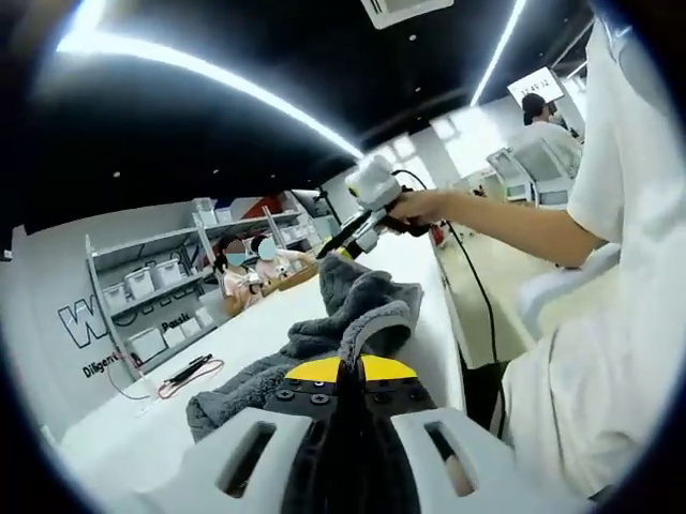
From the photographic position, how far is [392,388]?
0.075 m

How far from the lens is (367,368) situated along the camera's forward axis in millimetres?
93

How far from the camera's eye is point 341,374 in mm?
91

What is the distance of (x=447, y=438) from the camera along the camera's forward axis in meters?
0.045

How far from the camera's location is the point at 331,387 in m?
0.077

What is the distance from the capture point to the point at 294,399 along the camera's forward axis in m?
0.067

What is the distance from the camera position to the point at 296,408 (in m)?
0.062

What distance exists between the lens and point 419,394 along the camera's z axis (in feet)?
0.223

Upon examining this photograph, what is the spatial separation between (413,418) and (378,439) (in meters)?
0.012

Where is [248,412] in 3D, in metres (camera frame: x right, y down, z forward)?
(-0.031, 0.049, 0.054)

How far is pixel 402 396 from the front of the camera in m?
0.069

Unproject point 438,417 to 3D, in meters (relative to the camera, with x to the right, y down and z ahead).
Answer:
(0.028, 0.048, 0.052)

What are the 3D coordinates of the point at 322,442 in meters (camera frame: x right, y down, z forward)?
(-0.008, 0.054, 0.050)
